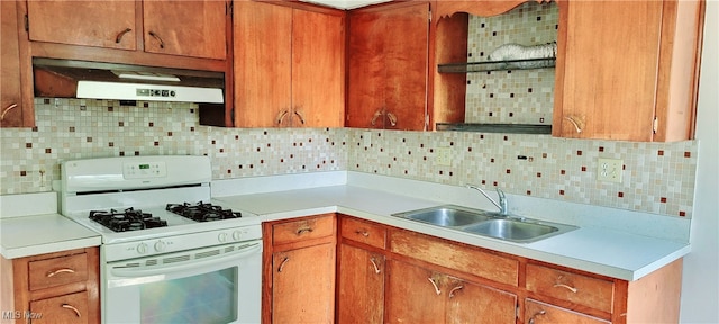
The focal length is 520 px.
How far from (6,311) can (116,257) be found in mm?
477

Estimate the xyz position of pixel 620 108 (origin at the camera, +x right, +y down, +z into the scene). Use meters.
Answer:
(1.00, -0.21, 2.01)

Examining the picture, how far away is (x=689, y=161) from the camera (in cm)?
213

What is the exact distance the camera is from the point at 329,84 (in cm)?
315

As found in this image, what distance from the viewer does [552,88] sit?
2539 millimetres

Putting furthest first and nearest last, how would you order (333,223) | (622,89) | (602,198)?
(333,223), (602,198), (622,89)

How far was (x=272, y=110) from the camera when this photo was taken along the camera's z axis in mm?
2908

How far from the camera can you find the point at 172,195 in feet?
9.23

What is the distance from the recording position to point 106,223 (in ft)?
7.52

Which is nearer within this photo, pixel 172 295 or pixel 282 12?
pixel 172 295

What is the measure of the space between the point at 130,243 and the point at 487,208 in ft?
5.77

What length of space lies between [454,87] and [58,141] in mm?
2021

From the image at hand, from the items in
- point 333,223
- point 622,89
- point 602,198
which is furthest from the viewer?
point 333,223

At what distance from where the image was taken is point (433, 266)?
2422mm

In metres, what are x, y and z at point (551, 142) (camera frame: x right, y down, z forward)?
(0.94, -0.10, 2.57)

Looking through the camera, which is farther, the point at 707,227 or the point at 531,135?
the point at 531,135

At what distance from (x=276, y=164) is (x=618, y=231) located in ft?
6.45

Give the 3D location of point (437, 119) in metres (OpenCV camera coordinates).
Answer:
(0.42, -0.23, 2.80)

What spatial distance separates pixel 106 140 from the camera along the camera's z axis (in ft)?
8.70

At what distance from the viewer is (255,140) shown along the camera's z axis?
3217mm

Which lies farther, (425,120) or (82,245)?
(425,120)

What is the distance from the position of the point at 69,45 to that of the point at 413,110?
65.3 inches

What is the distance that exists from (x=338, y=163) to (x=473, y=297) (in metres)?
1.62
